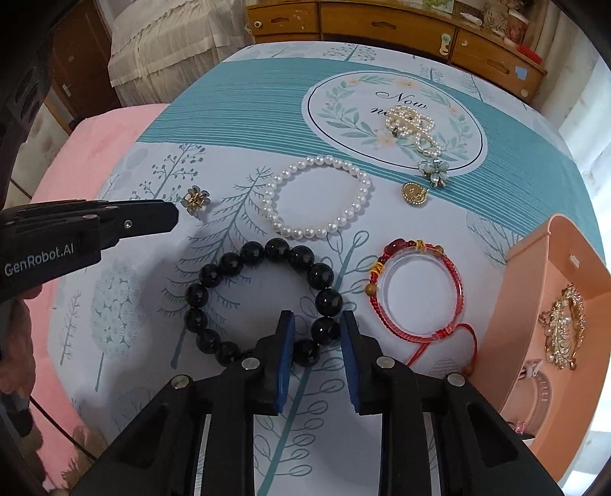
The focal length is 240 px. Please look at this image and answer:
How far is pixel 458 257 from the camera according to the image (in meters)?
0.138

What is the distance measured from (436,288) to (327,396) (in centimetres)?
9.2

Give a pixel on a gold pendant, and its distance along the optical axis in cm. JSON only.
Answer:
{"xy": [414, 193], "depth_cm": 15.3}

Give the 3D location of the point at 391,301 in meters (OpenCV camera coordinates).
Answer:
(0.045, 0.023, 0.132)

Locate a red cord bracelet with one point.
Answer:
(418,289)

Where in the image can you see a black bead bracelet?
(264, 301)

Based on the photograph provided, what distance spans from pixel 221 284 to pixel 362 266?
9.2 centimetres

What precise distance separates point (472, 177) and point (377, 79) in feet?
0.599

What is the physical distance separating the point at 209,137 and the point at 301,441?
0.274 metres

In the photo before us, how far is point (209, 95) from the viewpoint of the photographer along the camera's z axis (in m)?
0.242

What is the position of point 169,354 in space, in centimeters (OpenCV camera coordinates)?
(-10.1, 6.4, 13.0)

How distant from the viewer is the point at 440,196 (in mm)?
156

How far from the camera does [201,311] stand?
5.20 inches

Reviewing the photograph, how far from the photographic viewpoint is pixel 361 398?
6.4 cm

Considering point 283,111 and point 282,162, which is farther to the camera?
point 283,111

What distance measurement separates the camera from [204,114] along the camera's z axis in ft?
0.729

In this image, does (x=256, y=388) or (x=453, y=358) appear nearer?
(x=256, y=388)

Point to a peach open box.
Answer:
(542, 289)

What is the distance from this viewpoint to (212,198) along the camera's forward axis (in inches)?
6.69

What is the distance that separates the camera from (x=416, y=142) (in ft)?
0.569

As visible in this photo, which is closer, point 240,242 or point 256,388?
point 256,388

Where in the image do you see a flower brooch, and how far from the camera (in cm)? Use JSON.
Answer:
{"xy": [433, 171], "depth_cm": 15.1}

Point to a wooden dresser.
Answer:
[382, 23]
